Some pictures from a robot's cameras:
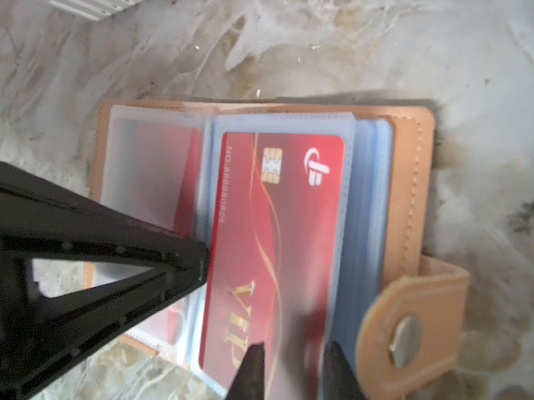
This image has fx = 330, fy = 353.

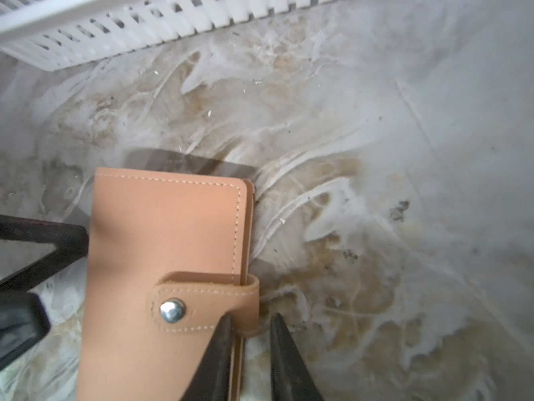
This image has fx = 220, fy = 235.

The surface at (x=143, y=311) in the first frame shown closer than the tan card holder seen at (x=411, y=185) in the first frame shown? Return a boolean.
False

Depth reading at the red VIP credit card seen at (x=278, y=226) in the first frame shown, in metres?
~0.111 m.

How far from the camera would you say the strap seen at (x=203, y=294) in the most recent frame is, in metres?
~0.091 m.

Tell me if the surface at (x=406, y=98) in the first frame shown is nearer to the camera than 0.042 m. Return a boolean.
False

